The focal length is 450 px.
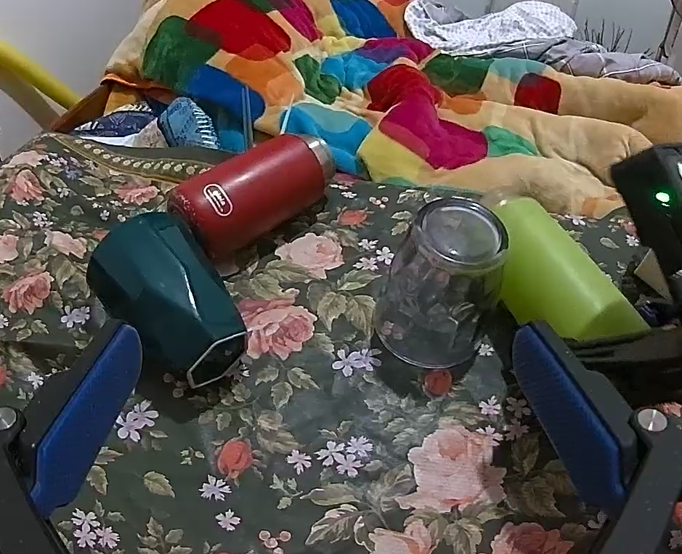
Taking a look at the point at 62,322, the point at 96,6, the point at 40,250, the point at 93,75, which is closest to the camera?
the point at 62,322

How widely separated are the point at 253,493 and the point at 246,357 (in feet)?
0.28

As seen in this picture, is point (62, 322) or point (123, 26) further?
point (123, 26)

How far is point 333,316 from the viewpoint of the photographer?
11.53 inches

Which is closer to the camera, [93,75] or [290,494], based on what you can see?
[290,494]

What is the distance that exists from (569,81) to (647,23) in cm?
168.6

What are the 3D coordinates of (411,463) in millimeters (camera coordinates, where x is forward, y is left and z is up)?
(229, -38, -104)

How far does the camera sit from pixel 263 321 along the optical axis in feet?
0.94

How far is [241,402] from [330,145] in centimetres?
41.5

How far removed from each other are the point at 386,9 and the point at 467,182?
0.64 m

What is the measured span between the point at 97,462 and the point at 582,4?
2.36 meters

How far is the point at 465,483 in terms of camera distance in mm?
222

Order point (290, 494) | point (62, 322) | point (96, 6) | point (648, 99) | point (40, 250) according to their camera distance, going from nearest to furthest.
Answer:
1. point (290, 494)
2. point (62, 322)
3. point (40, 250)
4. point (648, 99)
5. point (96, 6)

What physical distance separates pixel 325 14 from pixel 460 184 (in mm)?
562

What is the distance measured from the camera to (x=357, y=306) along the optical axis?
29.8 centimetres

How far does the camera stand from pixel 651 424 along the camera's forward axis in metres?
0.07

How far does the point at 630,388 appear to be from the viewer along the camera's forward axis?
17.5cm

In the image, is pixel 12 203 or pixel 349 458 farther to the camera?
pixel 12 203

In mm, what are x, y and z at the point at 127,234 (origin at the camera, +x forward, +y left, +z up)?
(232, 120, 20)

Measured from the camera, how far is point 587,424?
3.08 inches

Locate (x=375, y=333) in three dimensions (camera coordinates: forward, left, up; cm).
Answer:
(28.4, -2.2, -3.6)

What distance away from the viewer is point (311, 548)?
19.7cm

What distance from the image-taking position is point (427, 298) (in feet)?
0.76
